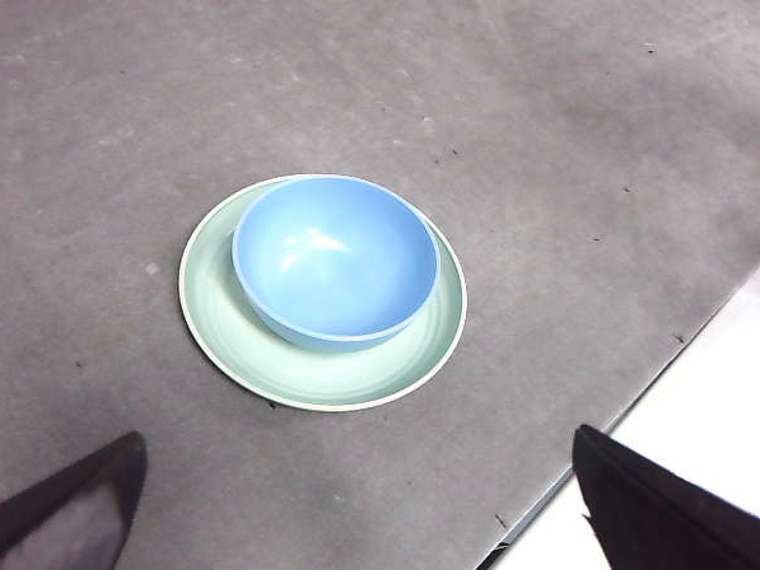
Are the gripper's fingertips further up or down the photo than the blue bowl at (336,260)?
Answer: down
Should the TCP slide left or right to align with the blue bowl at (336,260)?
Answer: left
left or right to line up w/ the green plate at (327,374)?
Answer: left
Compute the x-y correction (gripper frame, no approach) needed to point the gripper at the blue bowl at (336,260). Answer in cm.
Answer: 2.0 left, then 4.9 down
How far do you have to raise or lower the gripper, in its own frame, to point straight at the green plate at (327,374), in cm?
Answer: 10.7 down
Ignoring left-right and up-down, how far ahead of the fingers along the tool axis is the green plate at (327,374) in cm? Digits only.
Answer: 23.9
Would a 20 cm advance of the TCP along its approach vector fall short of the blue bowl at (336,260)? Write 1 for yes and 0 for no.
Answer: 1
